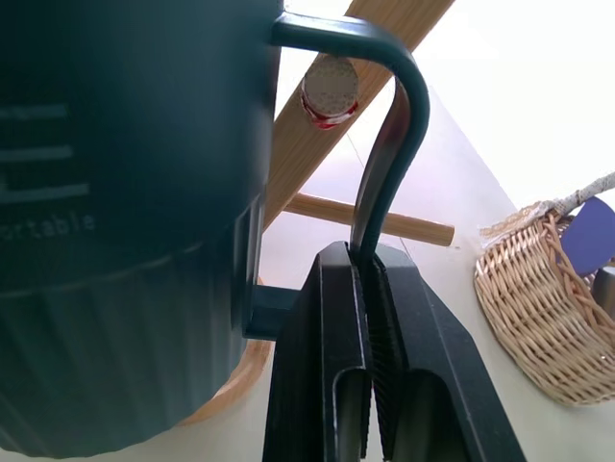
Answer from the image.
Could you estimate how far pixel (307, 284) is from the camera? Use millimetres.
76 millimetres
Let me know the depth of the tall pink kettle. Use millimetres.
no tall pink kettle in this image
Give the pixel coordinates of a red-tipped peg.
(330, 91)
